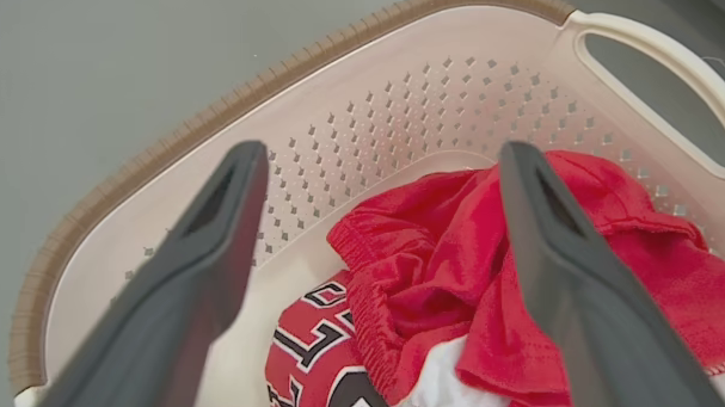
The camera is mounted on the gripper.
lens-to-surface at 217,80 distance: 38.1 centimeters
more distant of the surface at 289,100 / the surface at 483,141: the surface at 483,141
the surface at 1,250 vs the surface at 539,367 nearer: the surface at 539,367
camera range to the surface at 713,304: 20.9 centimeters
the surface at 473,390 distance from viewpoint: 20.9 centimeters
